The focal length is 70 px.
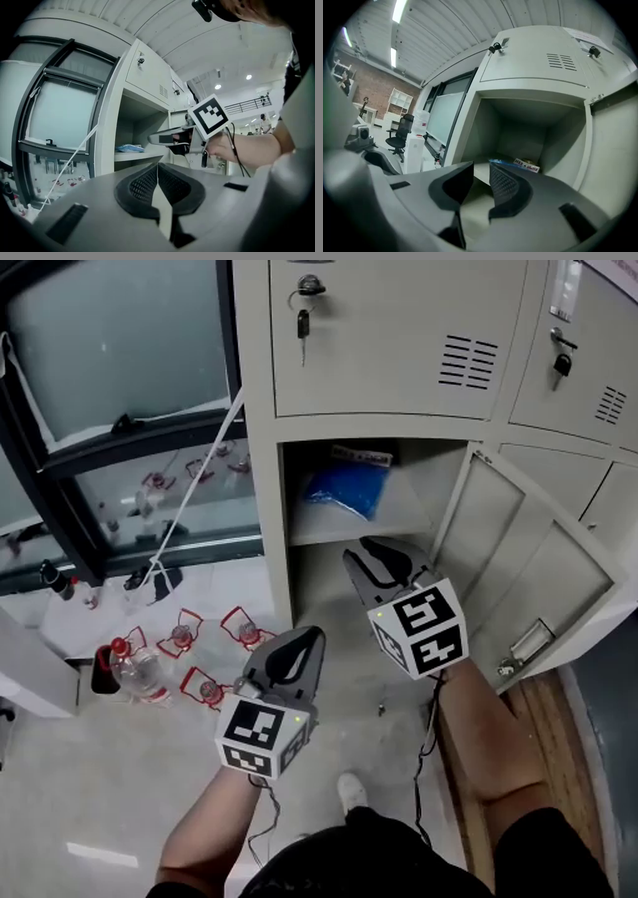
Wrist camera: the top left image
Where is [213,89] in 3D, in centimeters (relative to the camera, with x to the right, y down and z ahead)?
(430.3, -276.1, 453.8)

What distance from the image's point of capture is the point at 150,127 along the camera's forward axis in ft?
1.613

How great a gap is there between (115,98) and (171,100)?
32.5cm

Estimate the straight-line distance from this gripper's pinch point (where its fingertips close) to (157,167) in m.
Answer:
0.014

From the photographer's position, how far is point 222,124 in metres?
0.109

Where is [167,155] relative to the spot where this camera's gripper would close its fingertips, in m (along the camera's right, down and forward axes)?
(0.041, 0.099, 0.252)

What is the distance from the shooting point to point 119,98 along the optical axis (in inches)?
7.69

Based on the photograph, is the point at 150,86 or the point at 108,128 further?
the point at 150,86

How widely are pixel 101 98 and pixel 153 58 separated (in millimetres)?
713

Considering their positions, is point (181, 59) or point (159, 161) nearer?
point (159, 161)

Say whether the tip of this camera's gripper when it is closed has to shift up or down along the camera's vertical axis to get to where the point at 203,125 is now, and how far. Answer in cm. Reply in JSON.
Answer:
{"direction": "up", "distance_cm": 5.5}

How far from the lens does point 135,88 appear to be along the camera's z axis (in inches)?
9.79

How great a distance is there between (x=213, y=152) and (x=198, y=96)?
661.7cm

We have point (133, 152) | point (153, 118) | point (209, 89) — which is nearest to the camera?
point (133, 152)

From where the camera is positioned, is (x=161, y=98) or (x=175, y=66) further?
(x=175, y=66)

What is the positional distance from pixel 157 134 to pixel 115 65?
1.412 m

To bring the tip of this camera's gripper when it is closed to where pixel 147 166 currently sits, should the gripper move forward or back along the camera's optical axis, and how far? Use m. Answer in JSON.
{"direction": "back", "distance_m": 0.019}

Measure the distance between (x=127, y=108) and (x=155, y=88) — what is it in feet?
0.589

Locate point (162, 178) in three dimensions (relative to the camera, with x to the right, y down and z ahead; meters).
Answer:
(0.008, 0.075, 0.094)

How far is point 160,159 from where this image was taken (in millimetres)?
387

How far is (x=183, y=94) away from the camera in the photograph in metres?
0.628

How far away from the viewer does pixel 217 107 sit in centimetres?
11.3

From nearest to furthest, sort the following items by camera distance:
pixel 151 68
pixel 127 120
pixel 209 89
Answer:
1. pixel 151 68
2. pixel 127 120
3. pixel 209 89

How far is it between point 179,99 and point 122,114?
434mm

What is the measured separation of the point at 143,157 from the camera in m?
0.281

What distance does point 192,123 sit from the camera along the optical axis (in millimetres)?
145

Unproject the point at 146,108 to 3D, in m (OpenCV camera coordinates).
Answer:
(-0.058, -0.092, 0.382)
